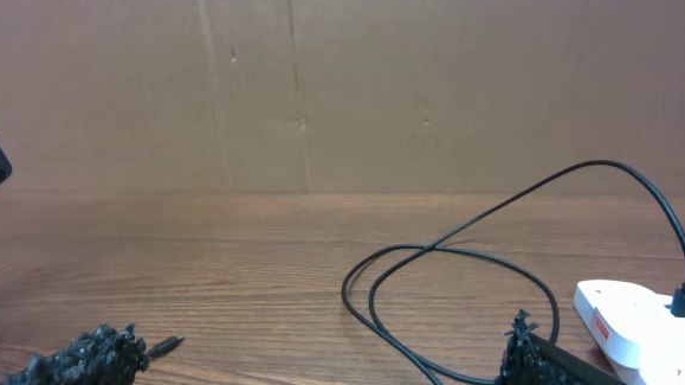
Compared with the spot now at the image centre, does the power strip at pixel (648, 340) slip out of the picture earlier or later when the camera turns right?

later

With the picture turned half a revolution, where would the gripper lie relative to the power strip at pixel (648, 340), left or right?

right

